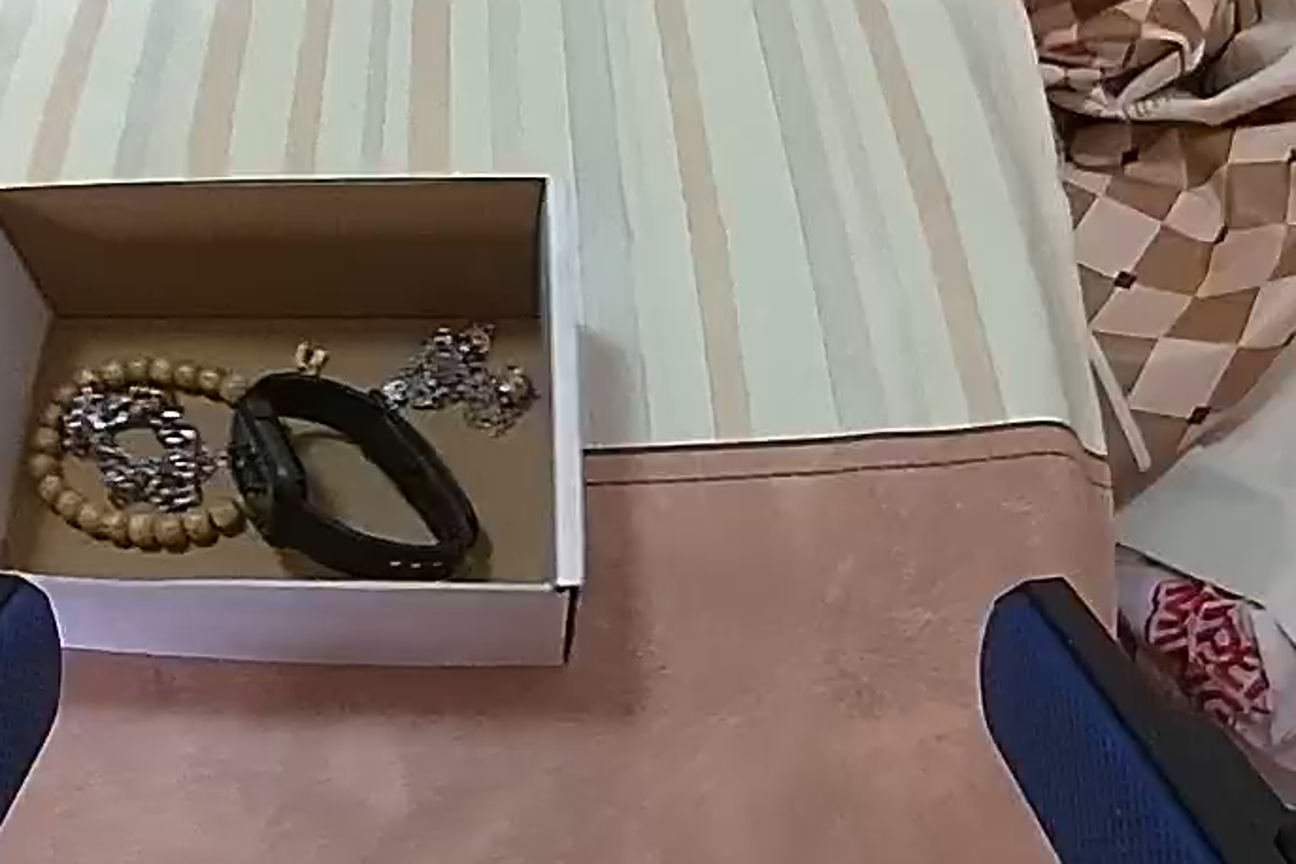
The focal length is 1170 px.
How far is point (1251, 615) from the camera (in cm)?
55.0
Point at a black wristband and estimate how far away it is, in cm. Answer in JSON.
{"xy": [268, 480], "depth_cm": 30.4}
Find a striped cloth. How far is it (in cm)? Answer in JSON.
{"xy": [814, 174], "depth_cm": 41.3}
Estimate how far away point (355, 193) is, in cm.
32.5
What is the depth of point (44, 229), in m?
0.34
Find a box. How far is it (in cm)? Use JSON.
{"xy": [49, 283], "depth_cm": 36.0}
